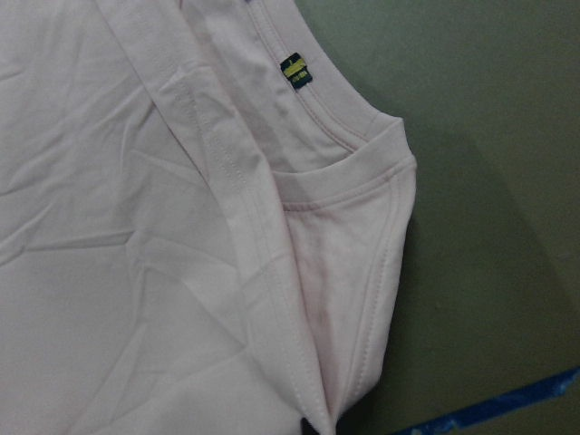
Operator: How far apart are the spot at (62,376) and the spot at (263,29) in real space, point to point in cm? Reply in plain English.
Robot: I'd say 23.2 cm.
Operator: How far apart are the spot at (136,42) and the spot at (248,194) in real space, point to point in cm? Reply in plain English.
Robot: I'd say 10.8 cm.
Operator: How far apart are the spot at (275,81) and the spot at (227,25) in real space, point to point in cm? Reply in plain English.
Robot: I'd say 4.2 cm.
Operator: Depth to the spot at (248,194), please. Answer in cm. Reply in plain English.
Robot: That's 22.7 cm.
